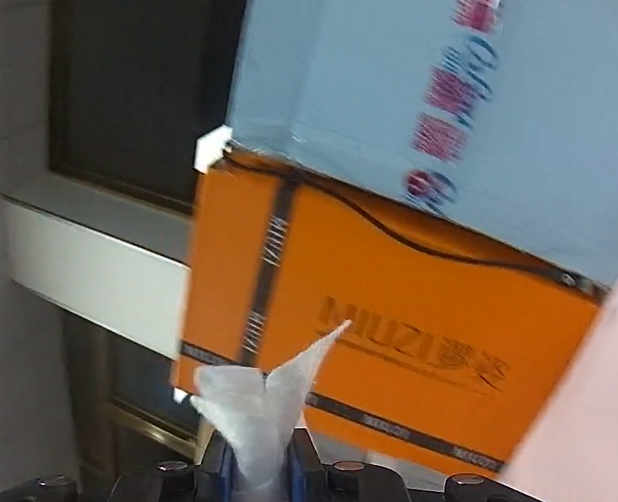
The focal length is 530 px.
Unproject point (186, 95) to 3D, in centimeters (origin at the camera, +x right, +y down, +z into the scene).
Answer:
(-66.5, -88.1, 289.6)

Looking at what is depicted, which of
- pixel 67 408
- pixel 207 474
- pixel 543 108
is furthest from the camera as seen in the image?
pixel 67 408

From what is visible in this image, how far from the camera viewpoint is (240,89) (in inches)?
14.14

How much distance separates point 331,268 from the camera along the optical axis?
14.94 inches

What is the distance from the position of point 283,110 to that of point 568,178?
189 millimetres

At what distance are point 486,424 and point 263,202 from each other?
9.41 inches

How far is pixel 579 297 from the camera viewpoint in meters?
0.337

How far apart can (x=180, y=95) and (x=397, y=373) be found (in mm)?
2769

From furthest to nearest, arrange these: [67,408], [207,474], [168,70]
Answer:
[67,408] → [168,70] → [207,474]

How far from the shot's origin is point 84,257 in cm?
227.6

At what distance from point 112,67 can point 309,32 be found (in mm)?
2602

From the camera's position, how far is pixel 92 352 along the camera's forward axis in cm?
317.3

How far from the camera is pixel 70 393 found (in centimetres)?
341.3

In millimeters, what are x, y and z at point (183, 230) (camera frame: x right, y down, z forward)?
(-555, -97, 2371)

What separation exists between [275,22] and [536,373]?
0.302 m

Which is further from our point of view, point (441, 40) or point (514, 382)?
point (514, 382)

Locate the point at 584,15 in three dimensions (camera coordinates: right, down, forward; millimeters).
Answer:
(164, -142, 269)

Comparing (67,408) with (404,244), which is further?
(67,408)

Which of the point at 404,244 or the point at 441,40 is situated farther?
the point at 404,244

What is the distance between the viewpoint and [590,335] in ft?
1.105

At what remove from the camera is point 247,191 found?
0.375m

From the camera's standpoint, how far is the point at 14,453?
114.73 inches

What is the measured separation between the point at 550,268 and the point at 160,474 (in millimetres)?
313
